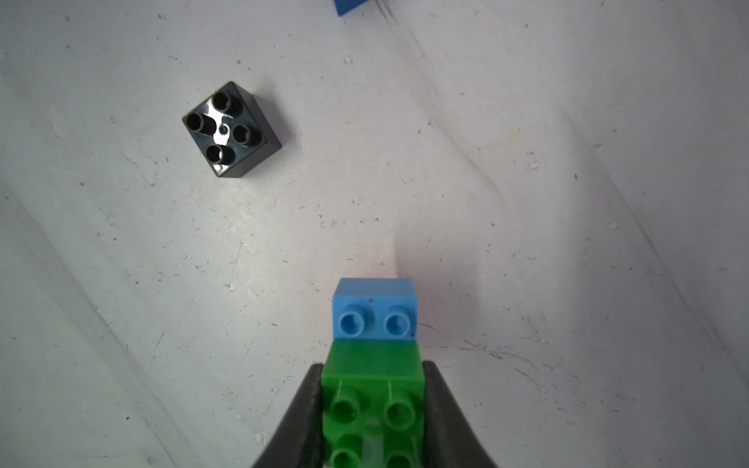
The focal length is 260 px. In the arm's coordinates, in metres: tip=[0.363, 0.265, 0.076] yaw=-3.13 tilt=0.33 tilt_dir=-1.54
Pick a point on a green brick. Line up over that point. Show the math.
Green brick: pixel (373, 373)
Where the gripper would land: (371, 378)
Error right in the picture ≈ 0.000 m
Error up in the picture ≈ 0.015 m
Picture right, in the arm's axes = (cos(yaw), sin(yaw)) = (cos(-3.13), sin(-3.13)) = (-1.000, -0.012)
Picture up, in the arm's axes = (-sin(yaw), cos(yaw)) = (0.012, -1.000)
Move = error right · picture right + error up · picture up = 0.000 · (-1.000, -0.012) + 0.015 · (0.012, -1.000) = (0.000, -0.015) m
Target = tip + move = (0.363, 0.265) + (0.000, -0.015) = (0.363, 0.250) m
Length of the move = √(0.000² + (-0.015)²) = 0.015 m
Lined up to begin with (within 0.02 m)? 0.015 < 0.02, so yes
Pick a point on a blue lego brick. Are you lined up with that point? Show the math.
Blue lego brick: pixel (375, 306)
Where the gripper would land: (371, 378)
Error right in the picture ≈ 0.000 m
Error up in the picture ≈ 0.026 m
Picture right, in the arm's axes = (cos(yaw), sin(yaw)) = (cos(-3.13), sin(-3.13)) = (-1.000, -0.012)
Picture up, in the arm's axes = (-sin(yaw), cos(yaw)) = (0.012, -1.000)
Move = error right · picture right + error up · picture up = 0.000 · (-1.000, -0.012) + 0.026 · (0.012, -1.000) = (0.000, -0.026) m
Target = tip + move = (0.363, 0.265) + (0.000, -0.026) = (0.363, 0.239) m
Length of the move = √(0.000² + (-0.026)²) = 0.026 m
Lined up (within 0.02 m)? 0.026 ≥ 0.02, so no
